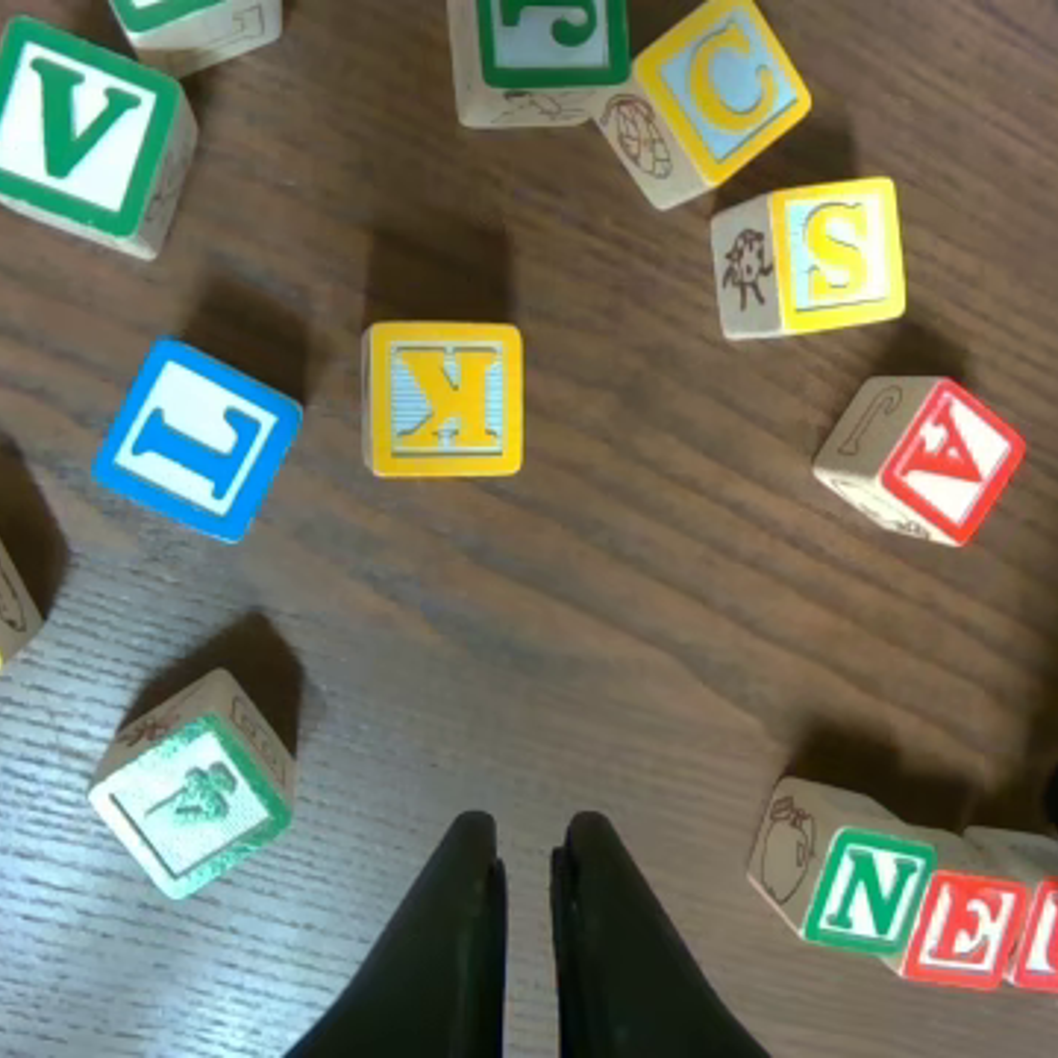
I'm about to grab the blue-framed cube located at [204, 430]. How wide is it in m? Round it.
My estimate is 0.03 m.
